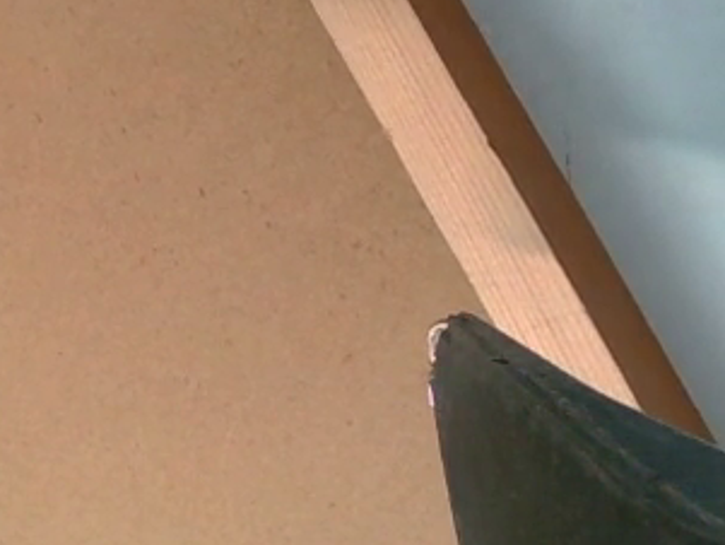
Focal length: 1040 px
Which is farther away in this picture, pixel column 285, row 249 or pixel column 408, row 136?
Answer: pixel column 285, row 249
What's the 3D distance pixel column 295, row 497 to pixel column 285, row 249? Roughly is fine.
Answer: 54 mm
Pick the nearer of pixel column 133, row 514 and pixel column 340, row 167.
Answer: pixel column 340, row 167
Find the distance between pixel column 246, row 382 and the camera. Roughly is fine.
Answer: 215 mm
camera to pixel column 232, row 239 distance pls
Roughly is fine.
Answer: 205 mm
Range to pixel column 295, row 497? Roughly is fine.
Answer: 219 mm
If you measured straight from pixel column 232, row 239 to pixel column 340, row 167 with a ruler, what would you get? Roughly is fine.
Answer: 29 mm
